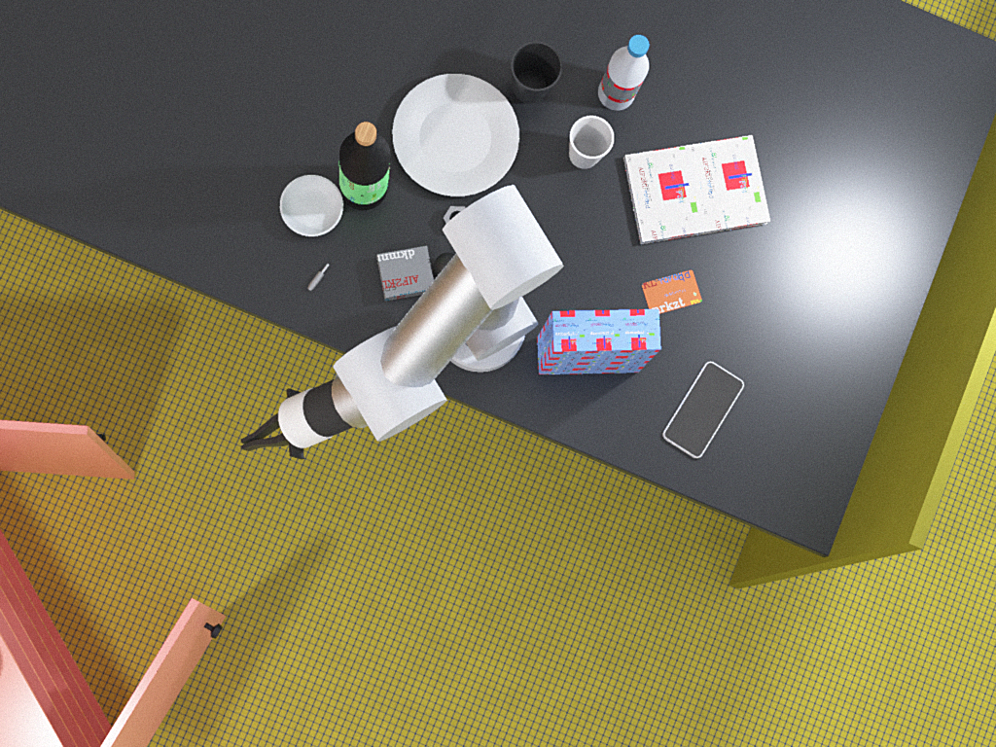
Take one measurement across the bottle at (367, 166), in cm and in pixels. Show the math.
Real size ~ 7.3 cm
Endpoints: (339, 166), (389, 166)
Size in the image = 389 - 339 = 50 px
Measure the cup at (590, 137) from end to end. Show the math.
Real size ~ 8.0 cm
Endpoints: (570, 158), (606, 122)
Size in the image = sqrt((606 - 570)**2 + (158 - 122)**2) = 51 px
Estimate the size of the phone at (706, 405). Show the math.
Real size ~ 14.5 cm
Endpoints: (680, 448), (727, 371)
Size in the image = sqrt((727 - 680)**2 + (448 - 371)**2) = 90 px
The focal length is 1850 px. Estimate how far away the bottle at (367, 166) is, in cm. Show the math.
Distance = focal length * real size / size in the image = 1850 * 7.3 / 50 = 270.1 cm
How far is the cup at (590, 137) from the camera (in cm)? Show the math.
Distance = focal length * real size / size in the image = 1850 * 8.0 / 51 = 290.2 cm
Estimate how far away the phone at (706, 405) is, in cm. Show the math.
Distance = focal length * real size / size in the image = 1850 * 14.5 / 90 = 298.1 cm
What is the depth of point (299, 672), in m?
3.521
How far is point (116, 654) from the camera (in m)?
3.498
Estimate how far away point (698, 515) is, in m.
3.635
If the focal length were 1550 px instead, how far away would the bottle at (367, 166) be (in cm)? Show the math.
Distance = focal length * real size / size in the image = 1550 * 7.3 / 50 = 226.3 cm
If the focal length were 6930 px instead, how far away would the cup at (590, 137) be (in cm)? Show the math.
Distance = focal length * real size / size in the image = 6930 * 8.0 / 51 = 1087.1 cm
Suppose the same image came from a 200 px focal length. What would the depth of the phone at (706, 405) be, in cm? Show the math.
Distance = focal length * real size / size in the image = 200 * 14.5 / 90 = 32.2 cm
